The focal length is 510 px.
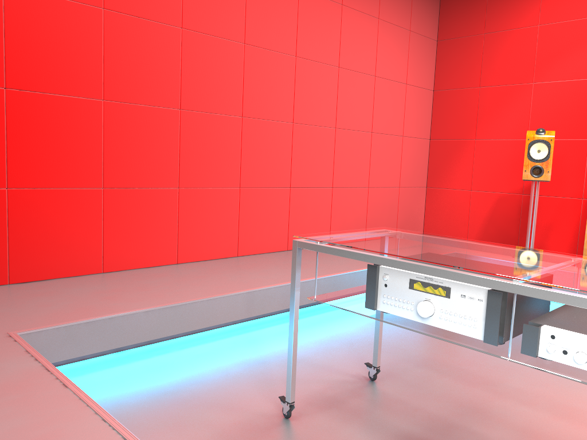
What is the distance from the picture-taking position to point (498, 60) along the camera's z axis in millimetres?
4766

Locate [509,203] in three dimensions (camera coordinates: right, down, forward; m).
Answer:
(2.02, -0.15, 4.75)

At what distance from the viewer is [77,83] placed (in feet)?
9.09

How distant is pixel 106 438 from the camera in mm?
1252

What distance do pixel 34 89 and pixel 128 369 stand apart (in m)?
1.51

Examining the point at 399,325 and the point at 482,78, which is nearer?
the point at 399,325

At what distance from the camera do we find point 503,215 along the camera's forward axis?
4.80m

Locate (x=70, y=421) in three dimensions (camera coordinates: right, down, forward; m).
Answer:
(-0.58, 0.53, 1.32)

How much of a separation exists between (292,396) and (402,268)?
703mm

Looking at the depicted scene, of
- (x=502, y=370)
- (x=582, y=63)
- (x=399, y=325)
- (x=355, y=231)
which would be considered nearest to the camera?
(x=399, y=325)

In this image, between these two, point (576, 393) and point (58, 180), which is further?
point (58, 180)

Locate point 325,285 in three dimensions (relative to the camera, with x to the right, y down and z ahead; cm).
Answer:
(20, 41, 318)

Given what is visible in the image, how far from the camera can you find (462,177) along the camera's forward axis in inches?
200

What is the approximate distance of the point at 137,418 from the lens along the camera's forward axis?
1.84 m

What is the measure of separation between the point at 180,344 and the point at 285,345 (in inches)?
21.1

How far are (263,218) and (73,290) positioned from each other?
1.57 meters

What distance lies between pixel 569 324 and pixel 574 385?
4.16 ft

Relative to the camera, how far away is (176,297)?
254cm

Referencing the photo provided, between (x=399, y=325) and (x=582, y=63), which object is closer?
(x=399, y=325)

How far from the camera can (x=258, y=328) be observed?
2.89 metres

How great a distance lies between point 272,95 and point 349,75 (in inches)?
36.2

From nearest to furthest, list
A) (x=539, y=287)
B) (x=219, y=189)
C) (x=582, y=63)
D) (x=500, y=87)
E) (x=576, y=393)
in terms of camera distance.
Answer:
(x=539, y=287) → (x=576, y=393) → (x=219, y=189) → (x=582, y=63) → (x=500, y=87)

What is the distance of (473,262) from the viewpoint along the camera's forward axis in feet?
4.69
